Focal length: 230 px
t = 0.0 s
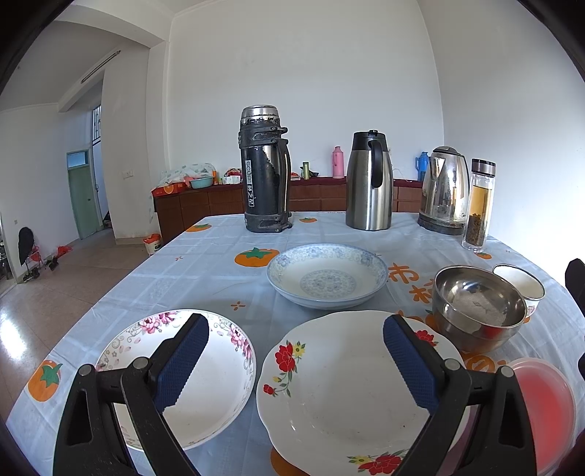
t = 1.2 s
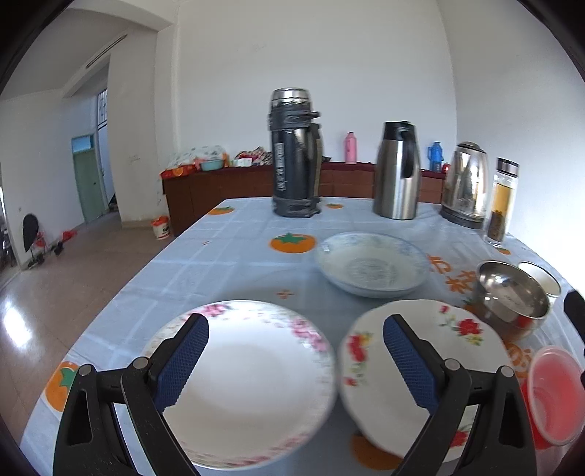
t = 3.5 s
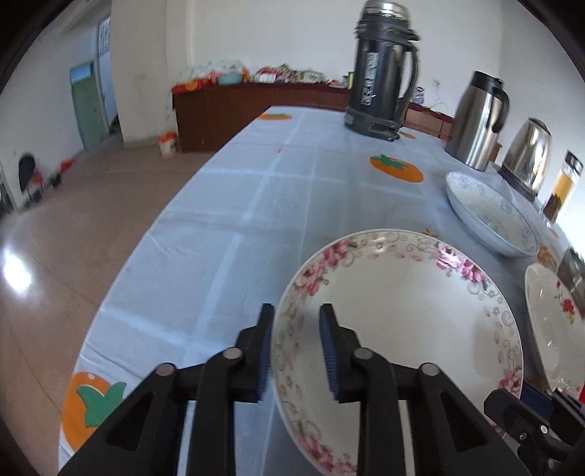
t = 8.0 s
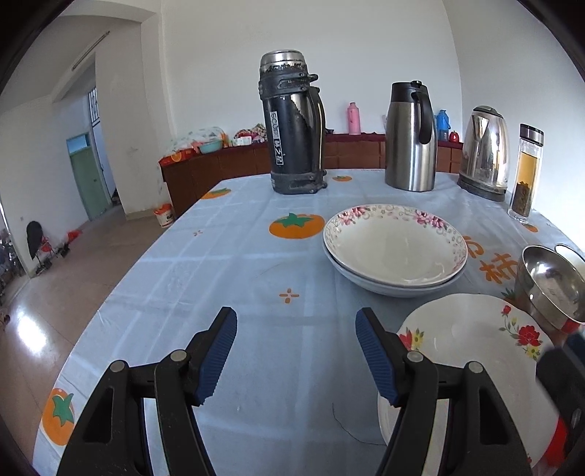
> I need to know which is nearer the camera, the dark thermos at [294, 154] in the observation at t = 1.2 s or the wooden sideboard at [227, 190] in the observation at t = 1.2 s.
The dark thermos
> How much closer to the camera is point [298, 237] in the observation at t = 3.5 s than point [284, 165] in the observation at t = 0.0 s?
0.33 m
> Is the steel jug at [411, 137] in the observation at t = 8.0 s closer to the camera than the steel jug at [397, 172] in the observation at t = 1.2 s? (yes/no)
Yes
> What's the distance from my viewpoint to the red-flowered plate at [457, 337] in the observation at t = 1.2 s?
~0.19 m
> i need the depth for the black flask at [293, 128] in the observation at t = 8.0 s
~0.41 m
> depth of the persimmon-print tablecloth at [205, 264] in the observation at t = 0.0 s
~0.42 m
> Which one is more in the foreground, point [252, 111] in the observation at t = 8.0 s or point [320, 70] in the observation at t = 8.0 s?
Point [320, 70] in the observation at t = 8.0 s
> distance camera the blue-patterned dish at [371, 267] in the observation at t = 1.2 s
~0.33 m
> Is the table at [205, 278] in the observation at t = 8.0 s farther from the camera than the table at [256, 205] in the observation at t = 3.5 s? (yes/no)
Yes
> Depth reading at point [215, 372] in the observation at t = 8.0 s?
~0.08 m
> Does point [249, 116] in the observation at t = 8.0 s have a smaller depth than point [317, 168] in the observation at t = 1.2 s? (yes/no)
No
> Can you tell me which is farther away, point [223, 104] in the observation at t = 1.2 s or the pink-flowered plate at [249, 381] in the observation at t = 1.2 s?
Point [223, 104] in the observation at t = 1.2 s
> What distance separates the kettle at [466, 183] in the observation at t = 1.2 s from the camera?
~0.48 m
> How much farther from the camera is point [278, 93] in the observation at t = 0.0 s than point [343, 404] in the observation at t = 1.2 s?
1.98 m
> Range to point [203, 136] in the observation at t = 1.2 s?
~2.41 m
